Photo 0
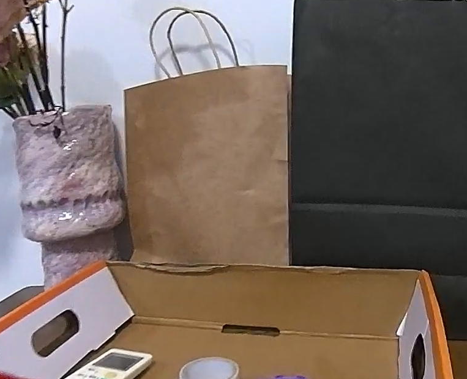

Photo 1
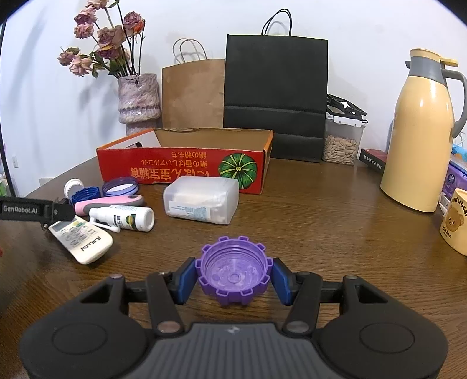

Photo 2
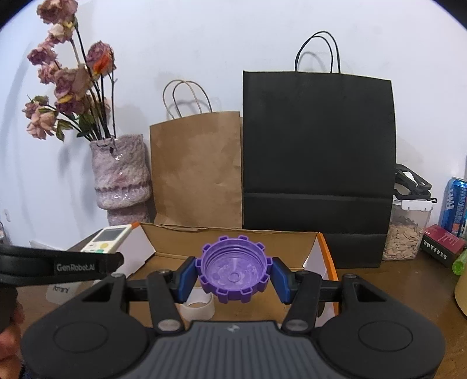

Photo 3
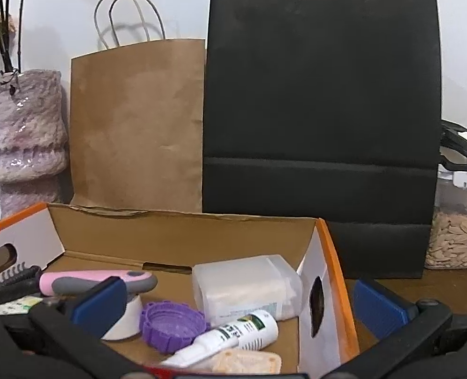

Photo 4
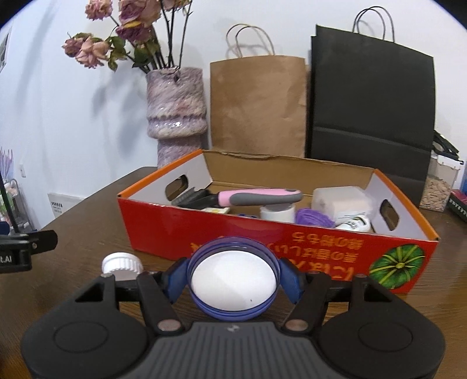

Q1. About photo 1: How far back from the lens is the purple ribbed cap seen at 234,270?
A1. 13.9 centimetres

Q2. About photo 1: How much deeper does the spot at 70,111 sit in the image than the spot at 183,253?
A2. 53.5 centimetres

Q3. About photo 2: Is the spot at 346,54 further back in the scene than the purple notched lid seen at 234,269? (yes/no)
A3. yes

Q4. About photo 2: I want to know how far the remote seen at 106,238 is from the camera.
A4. 21.6 centimetres

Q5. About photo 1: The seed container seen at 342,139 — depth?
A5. 51.3 centimetres

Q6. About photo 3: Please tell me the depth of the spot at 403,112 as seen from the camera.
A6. 32.6 centimetres

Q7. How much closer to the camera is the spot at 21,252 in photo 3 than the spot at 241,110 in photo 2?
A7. 8.3 centimetres

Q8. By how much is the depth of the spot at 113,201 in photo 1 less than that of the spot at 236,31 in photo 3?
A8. 6.0 centimetres

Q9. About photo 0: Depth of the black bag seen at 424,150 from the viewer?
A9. 38.5 centimetres

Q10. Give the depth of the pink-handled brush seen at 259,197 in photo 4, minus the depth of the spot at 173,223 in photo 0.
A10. -23.6 centimetres

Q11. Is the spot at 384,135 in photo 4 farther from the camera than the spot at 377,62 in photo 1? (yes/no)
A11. no

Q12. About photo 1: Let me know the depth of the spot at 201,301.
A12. 16.2 centimetres

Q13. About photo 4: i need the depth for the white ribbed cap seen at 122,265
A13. 17.1 centimetres

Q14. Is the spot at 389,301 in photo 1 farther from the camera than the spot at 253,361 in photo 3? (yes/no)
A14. no

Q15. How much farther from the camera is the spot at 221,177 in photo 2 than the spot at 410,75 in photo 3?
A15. 7.6 centimetres

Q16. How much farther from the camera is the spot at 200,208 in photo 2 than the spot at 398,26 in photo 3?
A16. 10.4 centimetres

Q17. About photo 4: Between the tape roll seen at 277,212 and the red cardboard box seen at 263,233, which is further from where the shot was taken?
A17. the tape roll

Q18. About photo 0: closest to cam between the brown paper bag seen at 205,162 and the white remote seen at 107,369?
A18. the white remote

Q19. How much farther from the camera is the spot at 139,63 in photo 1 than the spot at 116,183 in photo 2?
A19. 22.6 centimetres

